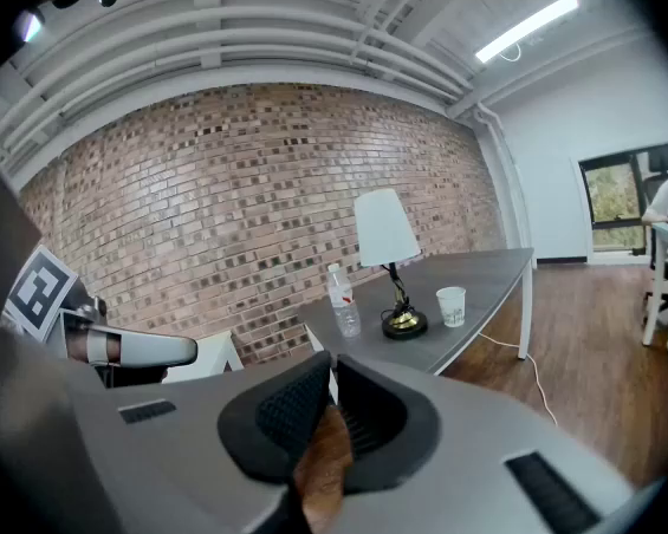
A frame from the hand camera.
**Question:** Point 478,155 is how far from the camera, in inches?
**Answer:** Close to 75.4 inches.

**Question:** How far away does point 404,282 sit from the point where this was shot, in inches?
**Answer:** Approximately 35.0 inches.

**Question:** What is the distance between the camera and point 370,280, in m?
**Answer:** Looks like 1.165 meters.

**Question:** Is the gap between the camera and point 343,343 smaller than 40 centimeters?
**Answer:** nope

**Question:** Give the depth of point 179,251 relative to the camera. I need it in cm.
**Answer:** Approximately 75.9 centimeters.

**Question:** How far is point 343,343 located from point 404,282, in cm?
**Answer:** The distance is about 53.7 centimeters.

